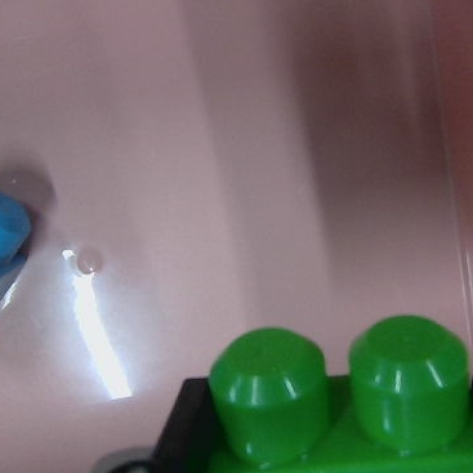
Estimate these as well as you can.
Prompt: What depth does the camera see the green block near 347,465 at, in centimeters?
Response: 12.3

